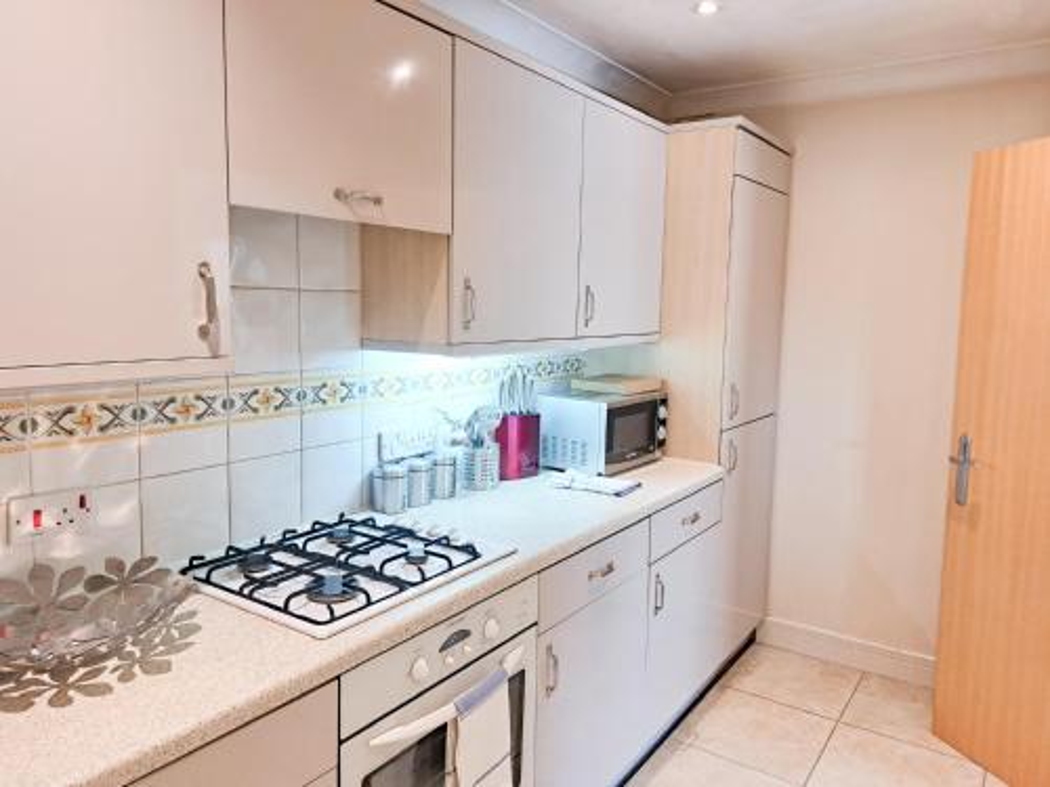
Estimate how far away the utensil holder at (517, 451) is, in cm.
264.6
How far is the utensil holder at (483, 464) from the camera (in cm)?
247.7
